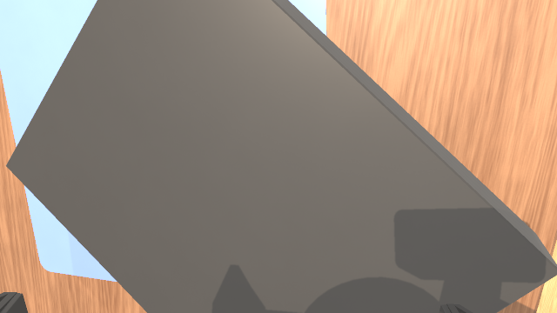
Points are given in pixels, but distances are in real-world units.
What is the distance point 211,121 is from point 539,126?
16.5 centimetres

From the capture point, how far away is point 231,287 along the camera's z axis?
230 millimetres

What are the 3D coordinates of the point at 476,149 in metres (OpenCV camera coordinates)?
(0.104, -0.003, 0.212)

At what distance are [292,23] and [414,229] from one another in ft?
0.364

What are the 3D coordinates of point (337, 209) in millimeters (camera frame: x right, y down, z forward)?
(29, 26, 199)

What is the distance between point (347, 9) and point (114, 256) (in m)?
0.202

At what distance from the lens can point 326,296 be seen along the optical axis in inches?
8.36

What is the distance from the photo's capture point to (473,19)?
0.652 feet

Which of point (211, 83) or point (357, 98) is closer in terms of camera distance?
point (357, 98)

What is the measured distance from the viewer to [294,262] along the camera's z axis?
0.213m

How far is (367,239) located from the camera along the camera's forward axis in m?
0.198

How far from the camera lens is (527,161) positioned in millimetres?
206

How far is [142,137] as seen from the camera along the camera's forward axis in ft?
0.738

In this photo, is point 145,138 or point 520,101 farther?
point 145,138

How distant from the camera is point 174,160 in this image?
8.73 inches

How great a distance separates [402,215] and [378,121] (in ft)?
0.151

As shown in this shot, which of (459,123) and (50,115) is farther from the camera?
(50,115)

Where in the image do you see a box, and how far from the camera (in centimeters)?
[260, 172], 20.7 centimeters
